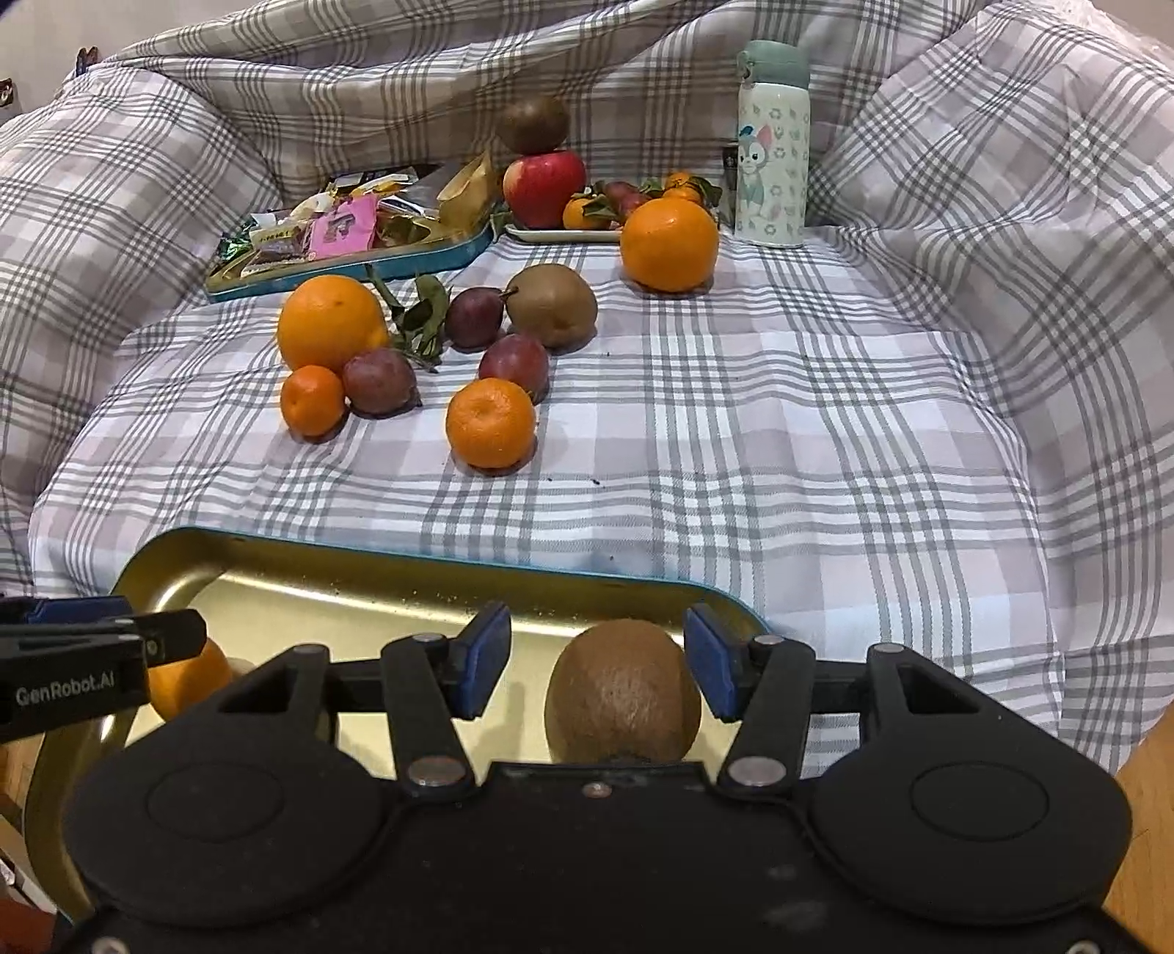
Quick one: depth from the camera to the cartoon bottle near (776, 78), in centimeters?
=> 34 centimeters
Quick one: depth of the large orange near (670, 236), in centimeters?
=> 34 centimeters
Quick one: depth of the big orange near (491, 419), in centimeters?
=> 24 centimeters
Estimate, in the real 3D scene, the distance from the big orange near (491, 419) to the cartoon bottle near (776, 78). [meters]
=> 0.38 meters
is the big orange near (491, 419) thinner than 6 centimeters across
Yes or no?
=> Yes
